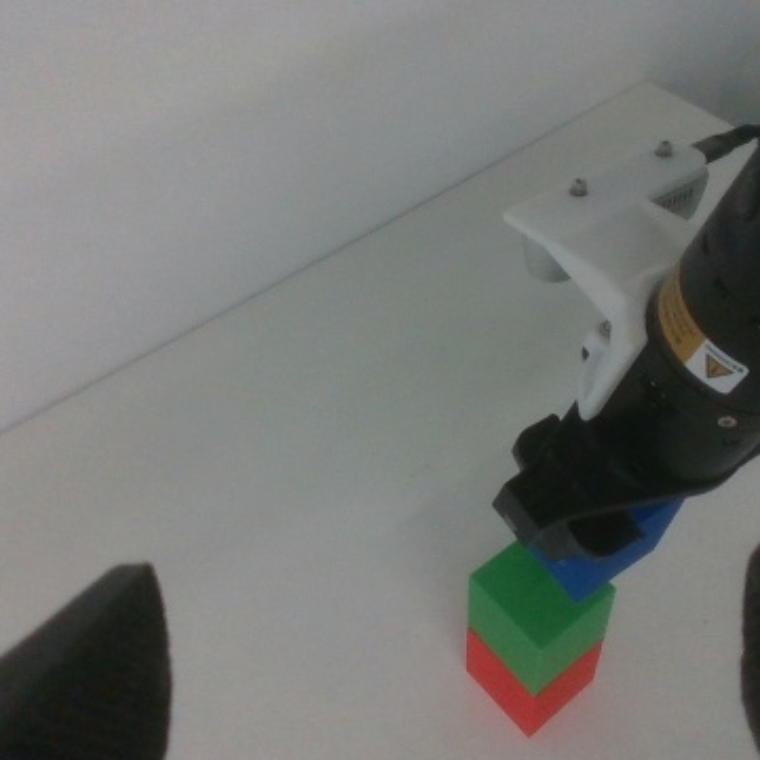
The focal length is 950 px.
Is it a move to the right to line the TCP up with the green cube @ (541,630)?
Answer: yes
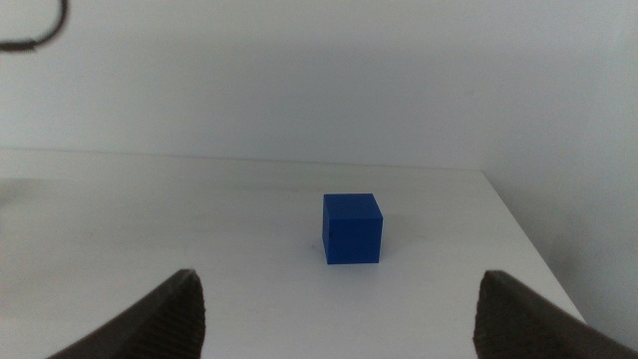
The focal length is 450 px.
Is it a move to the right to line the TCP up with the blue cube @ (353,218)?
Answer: yes
